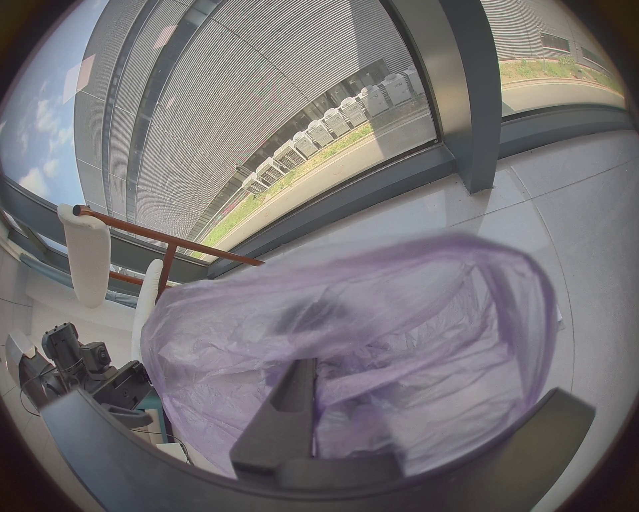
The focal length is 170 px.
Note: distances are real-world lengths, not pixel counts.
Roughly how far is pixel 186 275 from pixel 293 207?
89.6 centimetres

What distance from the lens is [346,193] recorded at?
0.491 meters

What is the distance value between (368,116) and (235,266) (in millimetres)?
926

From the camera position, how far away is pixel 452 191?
34.2 centimetres

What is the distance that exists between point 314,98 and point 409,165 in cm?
27.7

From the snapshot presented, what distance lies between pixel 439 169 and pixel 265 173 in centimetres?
48.1

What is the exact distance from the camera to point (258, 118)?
0.331 meters

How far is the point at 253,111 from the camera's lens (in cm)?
31.3

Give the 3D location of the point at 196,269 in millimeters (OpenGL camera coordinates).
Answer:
(-821, -89, -1021)

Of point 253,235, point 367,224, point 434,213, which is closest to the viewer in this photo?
point 434,213

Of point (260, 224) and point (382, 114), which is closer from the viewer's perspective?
point (382, 114)

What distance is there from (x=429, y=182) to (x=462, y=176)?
0.089 meters

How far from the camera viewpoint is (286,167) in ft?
1.537

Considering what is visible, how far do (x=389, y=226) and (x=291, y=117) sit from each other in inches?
14.16

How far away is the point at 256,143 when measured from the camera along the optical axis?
0.394 meters

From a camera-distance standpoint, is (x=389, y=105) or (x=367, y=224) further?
(x=367, y=224)

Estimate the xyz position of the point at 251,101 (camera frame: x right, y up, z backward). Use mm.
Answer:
(-150, 344, -290)

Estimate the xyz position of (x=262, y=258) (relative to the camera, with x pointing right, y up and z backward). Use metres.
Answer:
(-0.254, -0.009, -0.771)

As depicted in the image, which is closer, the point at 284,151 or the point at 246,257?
the point at 284,151

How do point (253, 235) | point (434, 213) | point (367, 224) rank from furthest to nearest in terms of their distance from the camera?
point (253, 235)
point (367, 224)
point (434, 213)

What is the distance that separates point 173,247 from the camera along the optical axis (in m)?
0.445

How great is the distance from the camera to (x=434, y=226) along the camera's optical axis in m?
0.354

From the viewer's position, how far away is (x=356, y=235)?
1.598ft
